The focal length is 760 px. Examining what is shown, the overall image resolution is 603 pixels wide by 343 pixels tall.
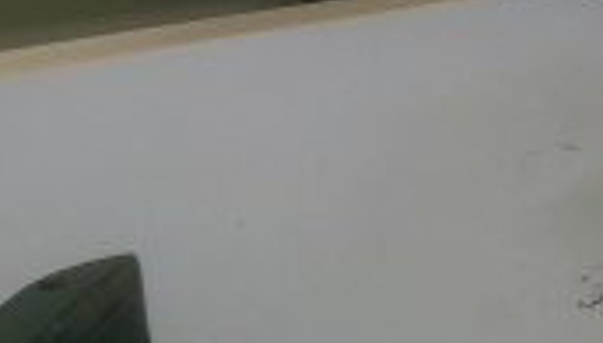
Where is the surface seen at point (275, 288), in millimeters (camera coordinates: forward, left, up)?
(259, 8, -40)

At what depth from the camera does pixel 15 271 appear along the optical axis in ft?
0.891

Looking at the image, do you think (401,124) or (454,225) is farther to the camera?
(401,124)

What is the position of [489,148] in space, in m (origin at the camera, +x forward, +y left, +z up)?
(0.361, -0.091, 0.011)

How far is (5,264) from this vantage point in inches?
10.83

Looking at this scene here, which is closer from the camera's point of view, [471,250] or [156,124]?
[471,250]

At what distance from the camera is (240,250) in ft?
0.924

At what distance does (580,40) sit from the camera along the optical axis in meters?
0.521

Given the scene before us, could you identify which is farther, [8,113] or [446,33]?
[446,33]

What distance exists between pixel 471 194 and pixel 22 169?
186 mm

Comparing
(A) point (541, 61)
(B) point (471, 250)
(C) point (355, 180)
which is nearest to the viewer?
(B) point (471, 250)

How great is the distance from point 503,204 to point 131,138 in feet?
0.557

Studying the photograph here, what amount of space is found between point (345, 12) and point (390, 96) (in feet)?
0.790

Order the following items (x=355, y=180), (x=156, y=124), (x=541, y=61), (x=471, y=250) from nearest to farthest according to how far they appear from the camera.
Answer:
1. (x=471, y=250)
2. (x=355, y=180)
3. (x=156, y=124)
4. (x=541, y=61)

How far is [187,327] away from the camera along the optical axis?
0.794 ft

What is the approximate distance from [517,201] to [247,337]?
13.9 centimetres

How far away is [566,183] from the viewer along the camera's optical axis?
0.331 m

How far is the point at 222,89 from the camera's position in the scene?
1.368ft

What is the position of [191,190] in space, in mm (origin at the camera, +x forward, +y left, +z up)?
(320, 43, -8)

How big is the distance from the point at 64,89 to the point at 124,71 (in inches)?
1.39

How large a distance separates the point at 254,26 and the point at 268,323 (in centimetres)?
39.0

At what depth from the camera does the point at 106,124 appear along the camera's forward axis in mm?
375

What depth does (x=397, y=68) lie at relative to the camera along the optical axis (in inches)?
17.93
